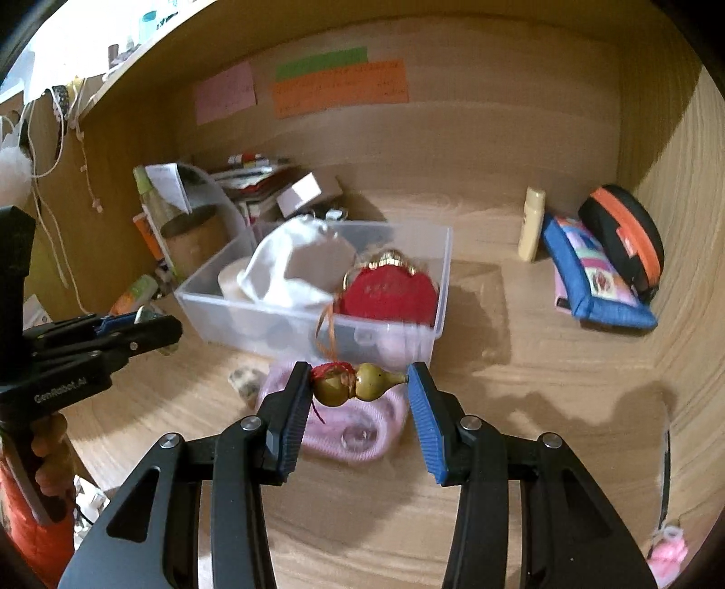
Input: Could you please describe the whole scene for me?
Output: A gripper holds a small gourd-shaped charm between its jaws above a light wooden surface. Behind it is a clear plastic box holding some soft items, with assorted clutter to the left and a bottle and two pouches to the right. Some paper notes are stuck to the wooden panel at the back.
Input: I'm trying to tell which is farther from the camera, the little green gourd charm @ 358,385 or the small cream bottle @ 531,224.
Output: small cream bottle
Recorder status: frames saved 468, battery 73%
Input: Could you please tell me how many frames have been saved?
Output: The recorder has saved 468 frames.
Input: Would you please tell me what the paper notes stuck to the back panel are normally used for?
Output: They are normally used for writing down short reminders or messages.
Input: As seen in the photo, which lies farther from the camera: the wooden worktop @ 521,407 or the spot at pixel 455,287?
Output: spot at pixel 455,287
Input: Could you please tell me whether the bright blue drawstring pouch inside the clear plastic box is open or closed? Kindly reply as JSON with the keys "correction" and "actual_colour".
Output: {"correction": "The bright pouch inside the clear plastic box is not blue.", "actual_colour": "red"}
